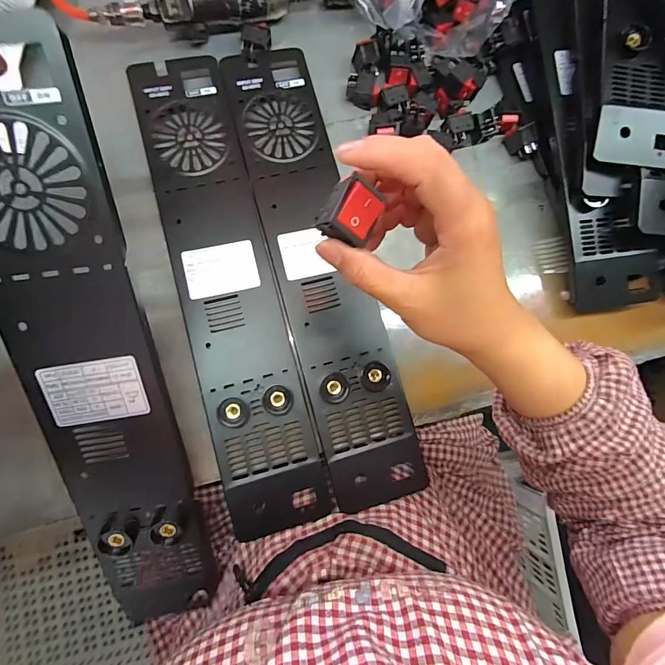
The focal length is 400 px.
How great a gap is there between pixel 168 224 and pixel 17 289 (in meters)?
0.167

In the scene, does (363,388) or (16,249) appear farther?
(363,388)

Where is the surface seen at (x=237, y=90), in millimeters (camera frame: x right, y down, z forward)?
(-105, -265, 436)

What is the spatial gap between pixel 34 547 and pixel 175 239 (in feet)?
3.619

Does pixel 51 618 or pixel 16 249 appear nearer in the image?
pixel 16 249

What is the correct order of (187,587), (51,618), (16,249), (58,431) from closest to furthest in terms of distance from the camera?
1. (16,249)
2. (58,431)
3. (187,587)
4. (51,618)

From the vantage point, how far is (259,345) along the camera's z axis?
1.322 ft

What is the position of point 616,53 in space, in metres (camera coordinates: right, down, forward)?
(0.293, -0.288, 0.410)

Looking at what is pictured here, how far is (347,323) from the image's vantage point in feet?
1.358

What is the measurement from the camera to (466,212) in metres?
0.190

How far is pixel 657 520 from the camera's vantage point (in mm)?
265

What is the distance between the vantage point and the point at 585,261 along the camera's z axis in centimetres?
43.5

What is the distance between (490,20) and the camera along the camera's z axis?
43.4 centimetres

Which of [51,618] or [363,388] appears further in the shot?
[51,618]

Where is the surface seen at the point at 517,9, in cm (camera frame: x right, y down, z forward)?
(21.5, -37.6, 46.2)

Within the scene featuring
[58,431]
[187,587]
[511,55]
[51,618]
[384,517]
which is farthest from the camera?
[51,618]

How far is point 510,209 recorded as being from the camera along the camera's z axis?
1.580 ft

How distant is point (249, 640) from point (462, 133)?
0.514 metres

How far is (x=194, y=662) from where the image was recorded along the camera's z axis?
0.810ft

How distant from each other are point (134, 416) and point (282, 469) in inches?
5.71

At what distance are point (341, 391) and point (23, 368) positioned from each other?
260 millimetres

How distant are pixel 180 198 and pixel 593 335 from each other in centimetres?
48.5

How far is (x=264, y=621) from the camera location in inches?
10.39
